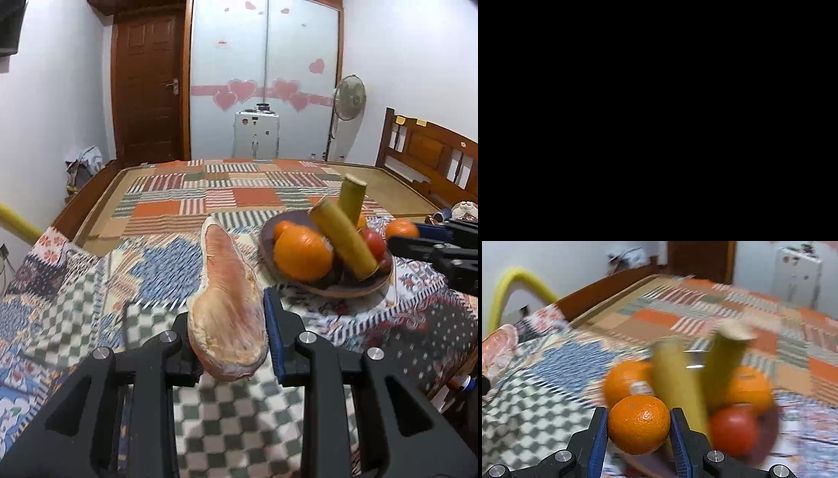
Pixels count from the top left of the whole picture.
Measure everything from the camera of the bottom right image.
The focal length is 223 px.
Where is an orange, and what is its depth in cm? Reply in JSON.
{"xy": [640, 424], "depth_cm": 10.2}
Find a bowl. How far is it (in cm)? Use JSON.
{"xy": [770, 428], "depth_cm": 19.2}
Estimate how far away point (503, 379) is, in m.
0.304
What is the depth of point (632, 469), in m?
0.194
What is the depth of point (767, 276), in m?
1.642
